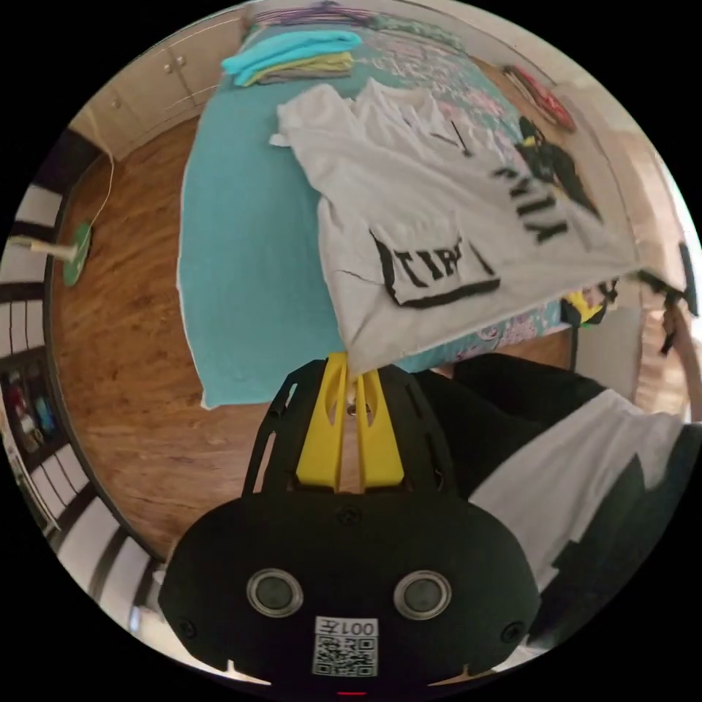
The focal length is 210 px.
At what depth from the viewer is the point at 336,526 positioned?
44 mm
